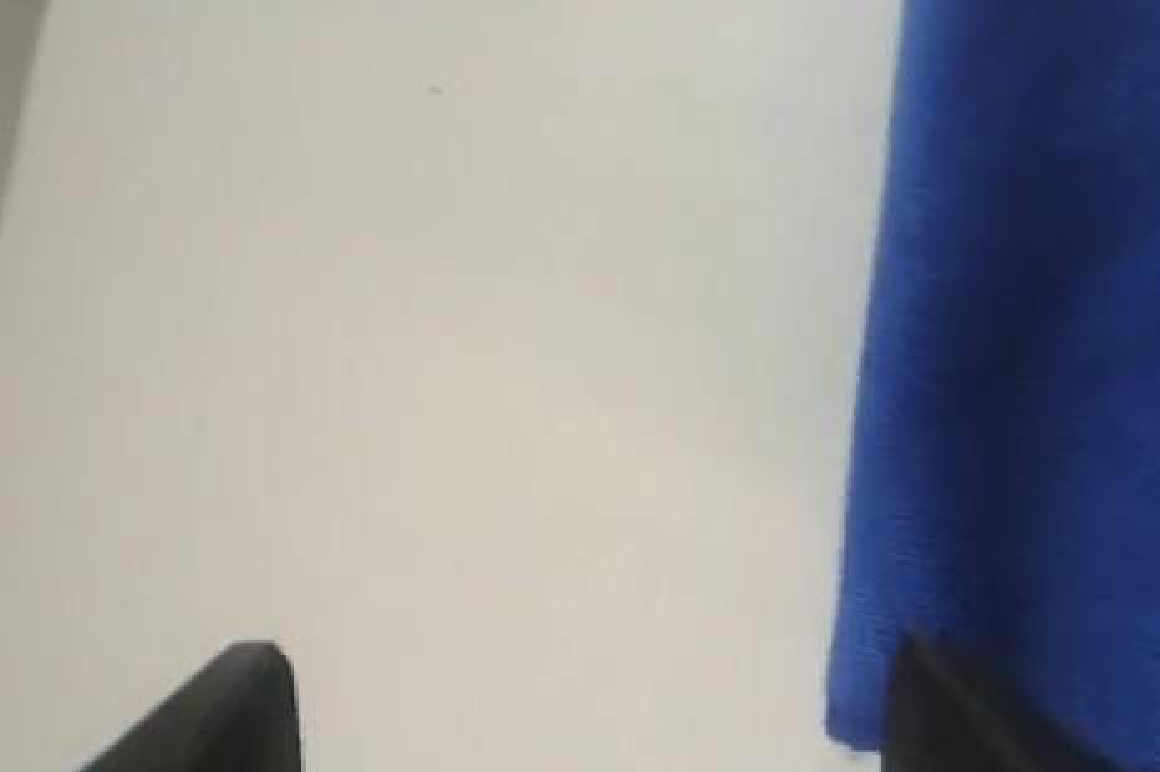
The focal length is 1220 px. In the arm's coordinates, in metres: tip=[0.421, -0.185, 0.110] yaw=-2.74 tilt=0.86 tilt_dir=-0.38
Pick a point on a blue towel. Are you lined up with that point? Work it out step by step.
Blue towel: pixel (1111, 486)
Going straight down, the gripper lands at: (980, 700)
Offset right in the image ≈ 0.026 m
Offset up in the image ≈ 0.030 m
Image right, in the arm's axes = (cos(yaw), sin(yaw)) = (cos(-2.74), sin(-2.74)) = (-0.920, -0.391)
Image up, in the arm's axes = (-sin(yaw), cos(yaw)) = (0.391, -0.920)
Move = offset right · image right + offset up · image up = 0.026 · (-0.920, -0.391) + 0.030 · (0.391, -0.920) = (-0.012, -0.038) m
Goal = tip + move = (0.421, -0.185) + (-0.012, -0.038) = (0.409, -0.223) m
Distance to move = √((-0.012)² + (-0.038)²) = 0.040 m
Lined up (within 0.02 m)? 0.040 ≥ 0.02, so no
